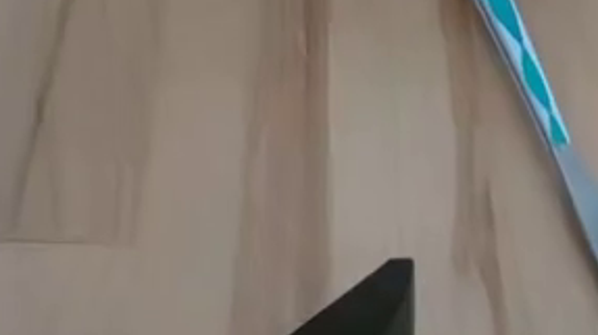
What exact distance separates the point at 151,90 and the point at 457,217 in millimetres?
89

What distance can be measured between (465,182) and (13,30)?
12.6 centimetres

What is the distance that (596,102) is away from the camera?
0.211m

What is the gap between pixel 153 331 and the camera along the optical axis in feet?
0.532

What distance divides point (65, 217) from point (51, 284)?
1.6 cm

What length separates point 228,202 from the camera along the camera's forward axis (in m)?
0.178

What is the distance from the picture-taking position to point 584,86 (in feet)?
0.698

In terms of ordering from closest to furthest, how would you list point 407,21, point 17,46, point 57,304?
point 57,304, point 17,46, point 407,21

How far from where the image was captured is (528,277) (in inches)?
7.06

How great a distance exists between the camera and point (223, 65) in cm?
19.7

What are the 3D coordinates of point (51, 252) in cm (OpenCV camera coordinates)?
(-5.4, 1.9, 16.8)

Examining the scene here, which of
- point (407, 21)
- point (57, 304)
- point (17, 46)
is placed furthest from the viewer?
point (407, 21)

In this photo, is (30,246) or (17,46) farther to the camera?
(17,46)

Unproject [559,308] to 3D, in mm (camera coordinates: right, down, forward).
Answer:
(71, 39, 176)

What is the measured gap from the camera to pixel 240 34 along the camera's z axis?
202 millimetres

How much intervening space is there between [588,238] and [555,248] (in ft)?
0.034

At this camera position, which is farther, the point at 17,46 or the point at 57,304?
the point at 17,46

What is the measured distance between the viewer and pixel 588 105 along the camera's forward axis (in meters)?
0.210

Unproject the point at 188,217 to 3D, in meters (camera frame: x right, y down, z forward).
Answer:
(-0.026, 0.012, 0.175)

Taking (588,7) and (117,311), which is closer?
(117,311)

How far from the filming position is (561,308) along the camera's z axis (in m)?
0.176

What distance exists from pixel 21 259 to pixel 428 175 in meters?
0.101

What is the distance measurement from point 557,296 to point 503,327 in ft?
0.064
